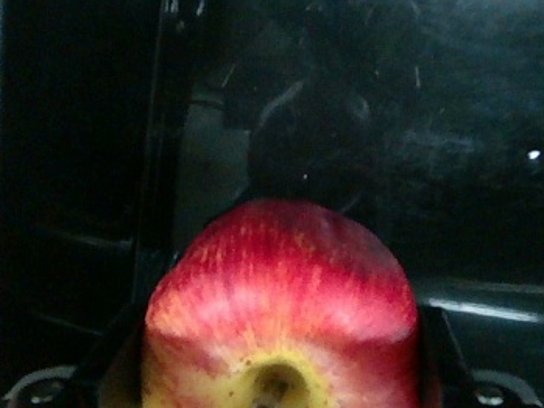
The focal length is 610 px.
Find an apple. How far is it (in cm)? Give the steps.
Pixel: (279, 341)
Opposite edges: (144, 344), (416, 344)
Apparent span = 416 − 144 = 272 px
Real span ≈ 6.1 cm
Distance from the camera = focal length × real span ÷ apparent span = 610 × 6.1 ÷ 272 = 13.7 cm
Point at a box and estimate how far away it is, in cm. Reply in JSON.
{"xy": [83, 55], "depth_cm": 16.7}
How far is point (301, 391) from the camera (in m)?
0.133
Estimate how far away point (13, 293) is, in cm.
15.1
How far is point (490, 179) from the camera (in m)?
0.234
